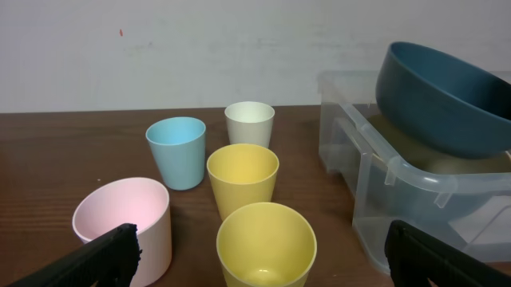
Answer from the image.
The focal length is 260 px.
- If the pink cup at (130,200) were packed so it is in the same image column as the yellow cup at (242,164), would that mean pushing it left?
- no
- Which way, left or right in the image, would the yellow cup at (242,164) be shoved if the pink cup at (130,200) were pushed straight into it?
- right
